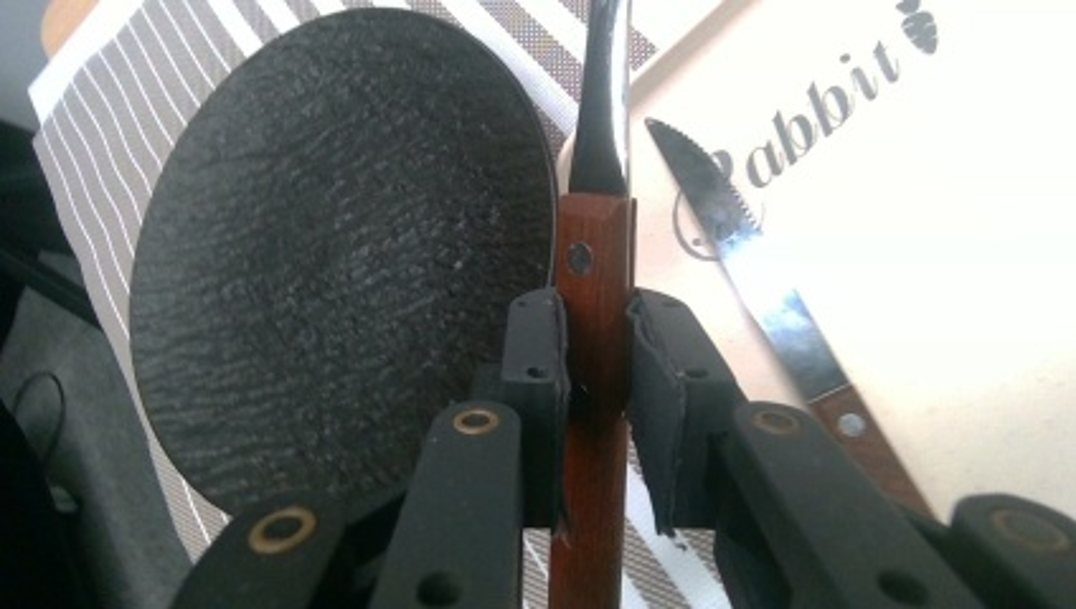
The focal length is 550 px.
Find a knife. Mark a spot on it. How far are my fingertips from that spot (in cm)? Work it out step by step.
Where the fingertips would meet: pixel (586, 341), depth: about 11.4 cm
Knife: pixel (767, 293), depth: about 17.2 cm
Ahead = object depth - fingertip depth = 17.2 - 11.4 = 5.8 cm
Right of the fingertips: about 6.2 cm
Down from the fingertips: about -1.1 cm
Total distance = sqrt(ahead^2 + right^2 + down^2) = sqrt(5.8^2 + 6.2^2 + (-1.1)^2) = 8.6 cm
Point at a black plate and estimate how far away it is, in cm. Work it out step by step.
Pixel: (346, 239)
Edge pixels: (172, 460), (488, 53)
Size in the image = sqrt((488 - 172)^2 + (460 - 53)^2) = 515 px
Real size: about 20.8 cm
Distance = focal length * real size / size in the image = 550 * 20.8 / 515 = 22.2 cm
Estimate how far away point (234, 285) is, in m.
0.245
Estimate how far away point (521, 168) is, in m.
0.191
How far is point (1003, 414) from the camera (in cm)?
14.6
